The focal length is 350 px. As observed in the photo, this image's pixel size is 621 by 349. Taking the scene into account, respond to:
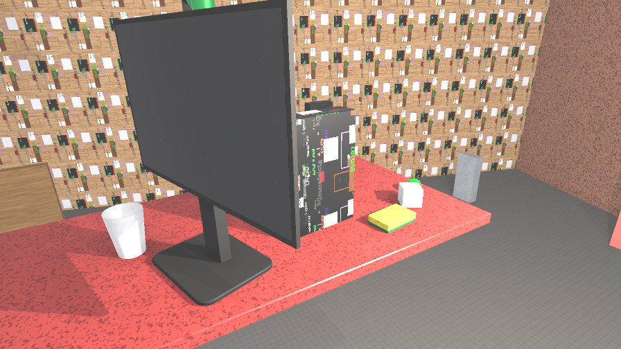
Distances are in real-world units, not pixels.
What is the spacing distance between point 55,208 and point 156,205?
45.79 inches

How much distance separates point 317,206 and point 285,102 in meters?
0.422

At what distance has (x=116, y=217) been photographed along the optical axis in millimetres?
763

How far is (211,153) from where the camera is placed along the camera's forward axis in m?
0.593

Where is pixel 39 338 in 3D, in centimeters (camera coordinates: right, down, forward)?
(-42.7, 25.9, 55.0)

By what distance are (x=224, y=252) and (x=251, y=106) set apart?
0.354m

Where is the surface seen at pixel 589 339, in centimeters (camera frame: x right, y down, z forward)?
(133.8, 79.3, 167.7)

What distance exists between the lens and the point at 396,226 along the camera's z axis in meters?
0.832

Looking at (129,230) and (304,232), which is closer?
(129,230)

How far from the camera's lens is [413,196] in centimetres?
93.2

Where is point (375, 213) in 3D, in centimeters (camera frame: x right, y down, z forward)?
(16.2, 9.7, 86.6)

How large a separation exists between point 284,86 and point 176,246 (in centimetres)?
51.2

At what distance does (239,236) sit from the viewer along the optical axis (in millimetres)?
824

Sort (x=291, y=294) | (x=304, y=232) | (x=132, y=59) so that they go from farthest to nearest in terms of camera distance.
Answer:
(x=304, y=232) > (x=132, y=59) > (x=291, y=294)

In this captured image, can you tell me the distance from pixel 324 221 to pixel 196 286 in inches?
12.89

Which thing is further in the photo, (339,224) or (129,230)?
(339,224)

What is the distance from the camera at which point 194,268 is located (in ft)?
2.284

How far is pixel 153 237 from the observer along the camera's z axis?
82.6 cm

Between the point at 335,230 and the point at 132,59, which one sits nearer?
the point at 132,59

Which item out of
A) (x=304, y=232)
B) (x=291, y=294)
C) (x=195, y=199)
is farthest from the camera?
(x=195, y=199)

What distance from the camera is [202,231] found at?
848mm

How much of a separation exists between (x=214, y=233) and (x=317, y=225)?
250mm

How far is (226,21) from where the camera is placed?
465 mm
